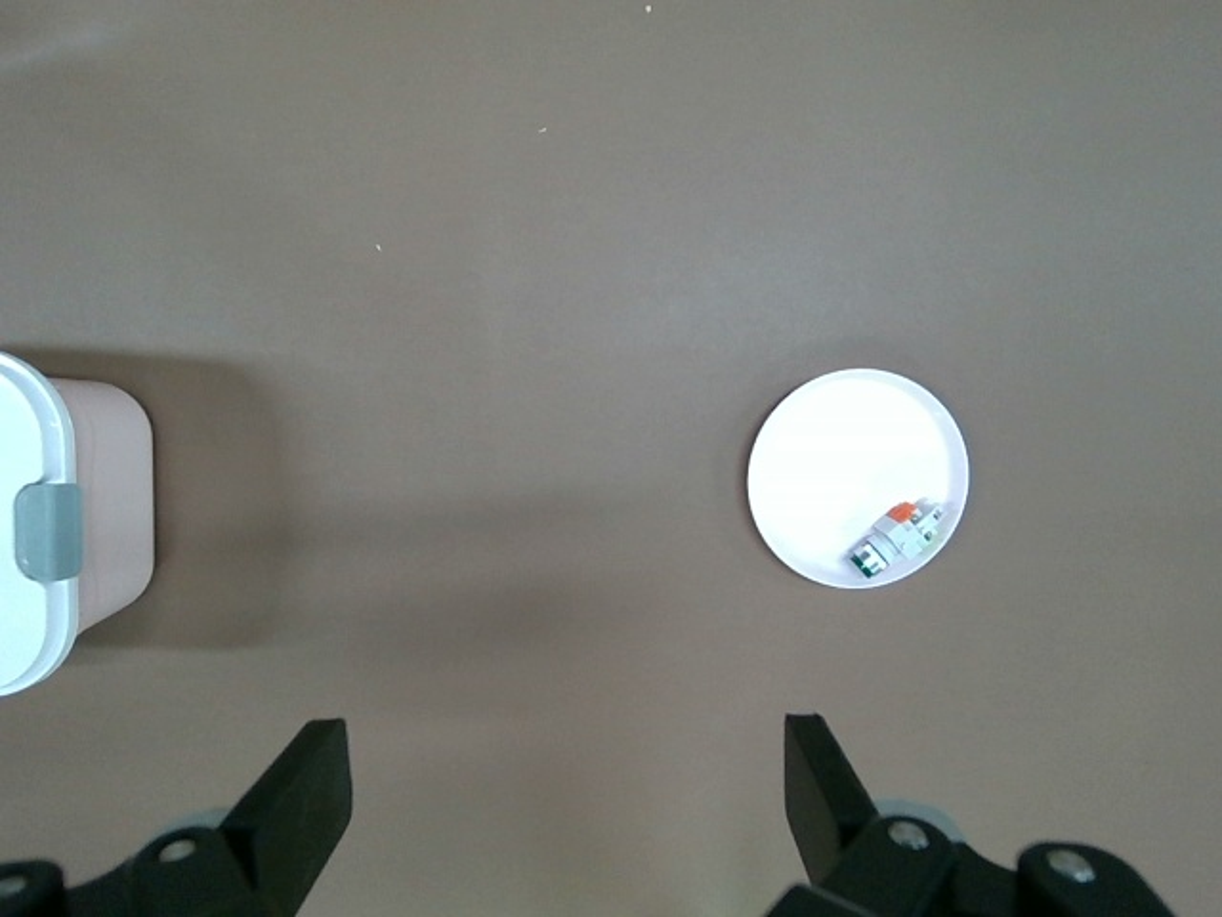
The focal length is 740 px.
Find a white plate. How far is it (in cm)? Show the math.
Position in the image: (860, 440)
Edges: (779, 557), (936, 399)
Size in pixels = √((936 - 779)² + (557 - 399)²) = 223 px
Real size ≈ 18.7 cm
Distance = focal length · real size / size in pixels = 740 · 18.7 / 223 = 62.1 cm
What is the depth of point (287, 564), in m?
0.643
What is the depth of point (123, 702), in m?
0.656
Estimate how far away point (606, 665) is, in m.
0.651
